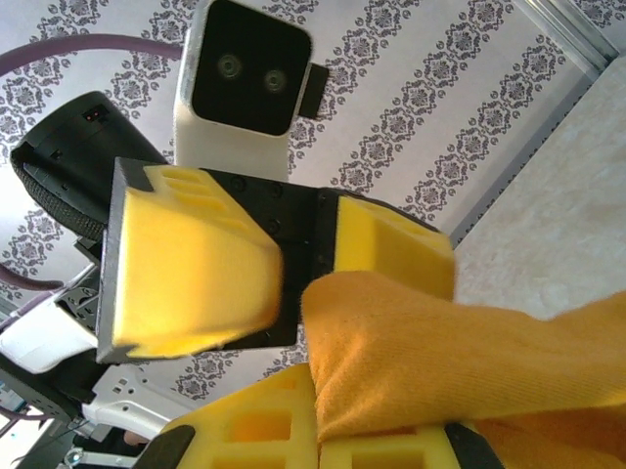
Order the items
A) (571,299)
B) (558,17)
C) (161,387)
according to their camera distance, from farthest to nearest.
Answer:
(558,17) → (161,387) → (571,299)

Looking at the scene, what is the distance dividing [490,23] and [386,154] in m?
0.282

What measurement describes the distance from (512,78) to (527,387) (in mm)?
761

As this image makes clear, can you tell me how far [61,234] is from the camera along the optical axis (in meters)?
0.706

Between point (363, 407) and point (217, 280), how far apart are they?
0.035 m

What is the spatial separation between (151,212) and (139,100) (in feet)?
2.236

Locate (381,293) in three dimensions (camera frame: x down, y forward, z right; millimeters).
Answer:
(12, 82, 15)

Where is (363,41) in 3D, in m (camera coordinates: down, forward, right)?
(-0.339, 0.657, 0.086)

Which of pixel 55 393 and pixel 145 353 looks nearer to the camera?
pixel 145 353

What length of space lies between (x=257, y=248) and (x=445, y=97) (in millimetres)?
706

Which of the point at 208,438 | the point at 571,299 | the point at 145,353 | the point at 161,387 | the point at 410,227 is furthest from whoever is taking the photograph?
the point at 161,387

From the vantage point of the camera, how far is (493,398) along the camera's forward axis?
63mm

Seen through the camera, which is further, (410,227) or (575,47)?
(575,47)

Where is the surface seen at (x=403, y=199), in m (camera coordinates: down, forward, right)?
(-0.073, 0.723, 0.169)

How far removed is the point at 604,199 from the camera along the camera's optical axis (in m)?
0.441

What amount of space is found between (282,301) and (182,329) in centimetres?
8.9

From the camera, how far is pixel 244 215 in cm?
8.9

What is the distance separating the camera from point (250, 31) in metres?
0.139

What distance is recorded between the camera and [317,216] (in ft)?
0.543

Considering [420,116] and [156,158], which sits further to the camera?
[420,116]

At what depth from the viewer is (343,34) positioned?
653mm

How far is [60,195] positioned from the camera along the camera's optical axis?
19.9 cm

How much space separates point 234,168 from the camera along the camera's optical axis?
0.157 m
